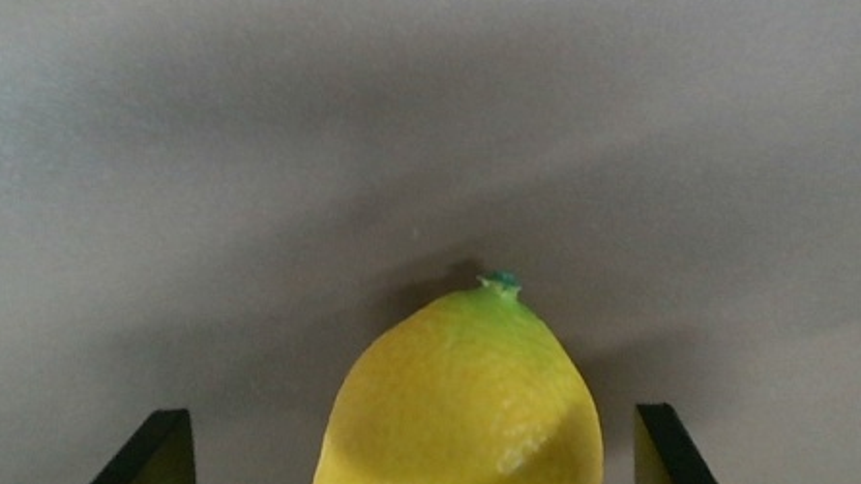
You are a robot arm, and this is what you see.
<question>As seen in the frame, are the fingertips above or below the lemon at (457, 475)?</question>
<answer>above</answer>
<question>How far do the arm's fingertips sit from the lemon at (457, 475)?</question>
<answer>2.7 cm</answer>
